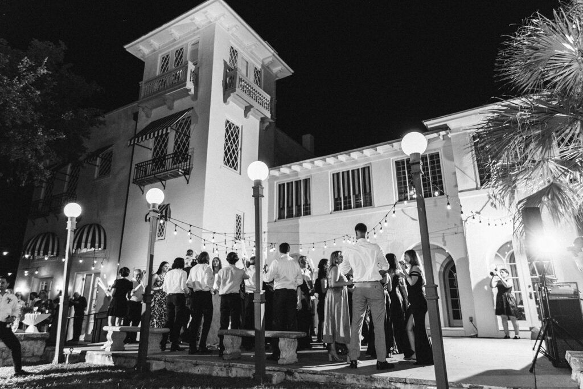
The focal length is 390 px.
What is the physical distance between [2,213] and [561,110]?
27.1 metres

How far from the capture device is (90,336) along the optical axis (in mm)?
16125

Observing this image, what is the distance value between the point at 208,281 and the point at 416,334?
4257mm

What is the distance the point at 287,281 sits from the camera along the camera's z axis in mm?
7375

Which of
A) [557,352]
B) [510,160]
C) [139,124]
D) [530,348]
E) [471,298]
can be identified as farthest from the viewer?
[139,124]

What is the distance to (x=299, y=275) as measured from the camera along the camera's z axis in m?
7.45

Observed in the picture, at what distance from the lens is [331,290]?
739cm

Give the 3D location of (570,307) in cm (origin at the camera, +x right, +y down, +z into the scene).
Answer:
(442, 179, 612)

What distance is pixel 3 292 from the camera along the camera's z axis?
756 centimetres

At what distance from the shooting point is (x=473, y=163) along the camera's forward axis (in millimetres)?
13953

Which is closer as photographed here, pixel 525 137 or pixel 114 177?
pixel 525 137

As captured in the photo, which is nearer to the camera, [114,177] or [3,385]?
[3,385]

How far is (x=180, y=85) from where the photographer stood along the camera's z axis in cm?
1672

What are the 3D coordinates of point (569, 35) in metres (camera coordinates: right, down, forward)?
(4.51, -2.58, 6.27)

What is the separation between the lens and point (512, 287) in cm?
1321

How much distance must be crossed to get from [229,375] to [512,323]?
10335 millimetres

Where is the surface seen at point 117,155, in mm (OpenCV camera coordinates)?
(-8786, -1984, 19484)

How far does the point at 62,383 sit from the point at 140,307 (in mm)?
5113

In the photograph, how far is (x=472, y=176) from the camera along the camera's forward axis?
1414cm

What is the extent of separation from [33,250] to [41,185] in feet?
11.5

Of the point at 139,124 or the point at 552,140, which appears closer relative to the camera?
the point at 552,140

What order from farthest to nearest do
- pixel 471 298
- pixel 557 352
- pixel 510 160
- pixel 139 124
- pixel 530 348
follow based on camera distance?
pixel 139 124
pixel 471 298
pixel 530 348
pixel 510 160
pixel 557 352

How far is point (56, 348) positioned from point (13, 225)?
60.8ft
